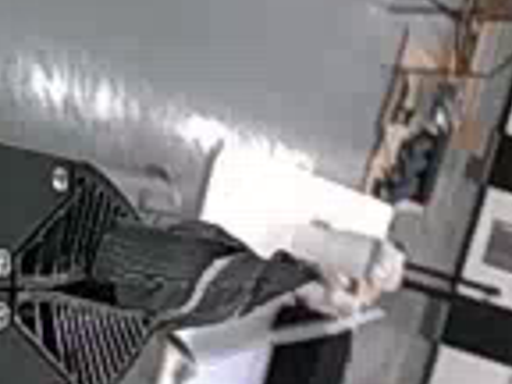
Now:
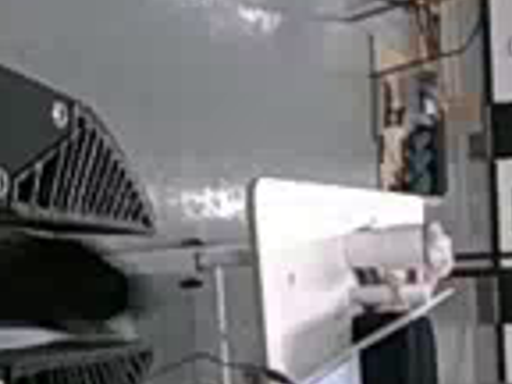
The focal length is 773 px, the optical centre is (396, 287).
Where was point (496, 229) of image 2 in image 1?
[464, 253]
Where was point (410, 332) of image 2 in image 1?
[326, 345]
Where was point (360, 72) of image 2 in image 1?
[385, 62]
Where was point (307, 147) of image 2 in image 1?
[307, 117]
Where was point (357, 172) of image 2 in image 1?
[349, 153]
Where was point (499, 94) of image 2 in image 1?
out of view
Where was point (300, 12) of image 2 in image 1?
out of view
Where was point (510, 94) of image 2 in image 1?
out of view
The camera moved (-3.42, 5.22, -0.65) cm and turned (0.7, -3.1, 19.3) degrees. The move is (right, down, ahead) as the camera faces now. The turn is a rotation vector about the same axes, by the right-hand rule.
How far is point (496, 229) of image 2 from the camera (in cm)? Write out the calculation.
Match in image 1: (464, 253)
Lens distortion: small
Without the rotation = (464, 253) rotated by (-0.7, 3.1, -19.3) degrees = (492, 234)
Disparity in y = 234 - 229 = 5 px, too small to triangulate
Estimated depth ≈ 881.5 cm
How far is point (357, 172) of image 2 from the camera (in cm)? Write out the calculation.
Match in image 1: (349, 153)
Lens distortion: small
Without the rotation = (349, 153) rotated by (-0.7, 3.1, -19.3) degrees = (350, 179)
Disparity in x = 350 - 357 = -7 px, too small to triangulate
Estimated depth ≈ 408.5 cm
